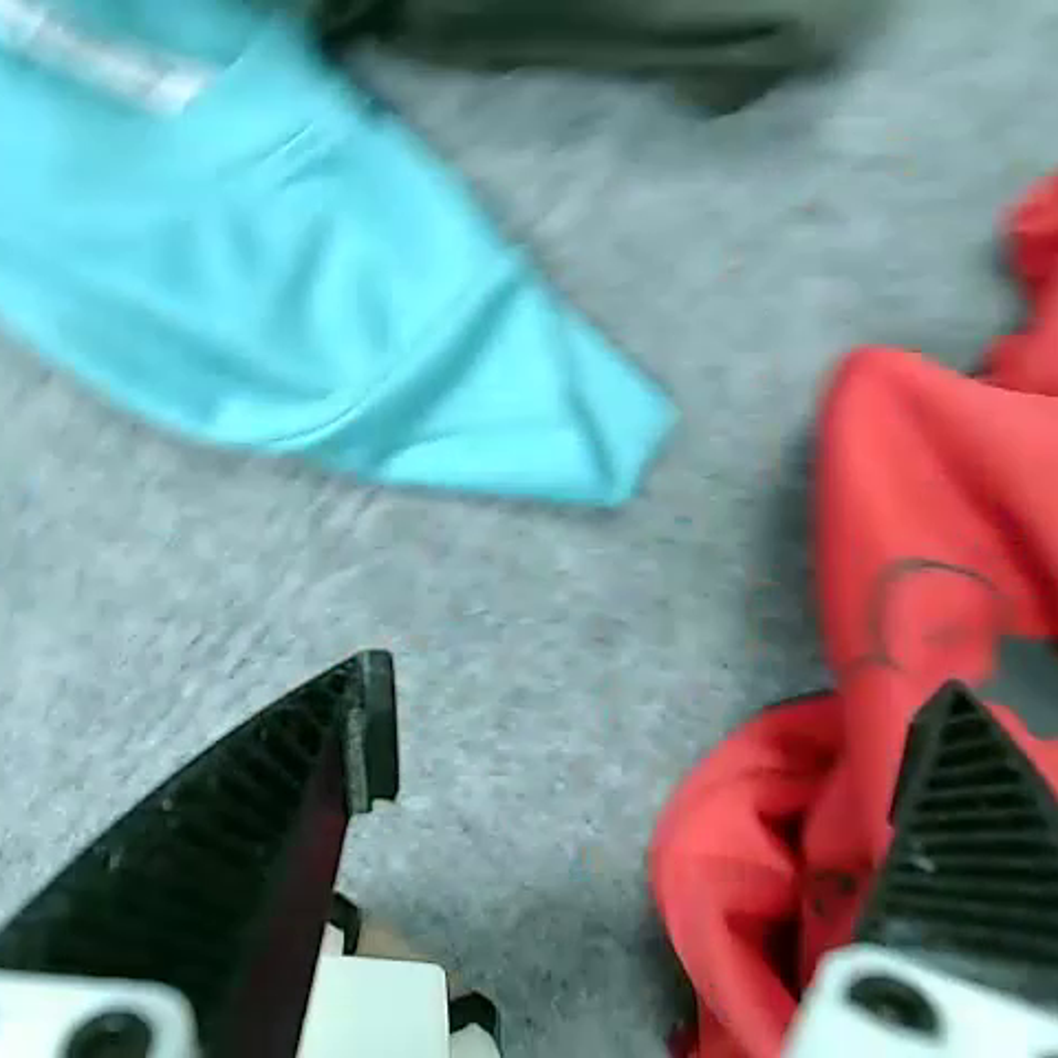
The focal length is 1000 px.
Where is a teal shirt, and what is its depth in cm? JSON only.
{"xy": [265, 285], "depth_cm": 21.8}
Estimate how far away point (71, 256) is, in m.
0.21
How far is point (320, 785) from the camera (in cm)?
10.9
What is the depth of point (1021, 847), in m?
0.09
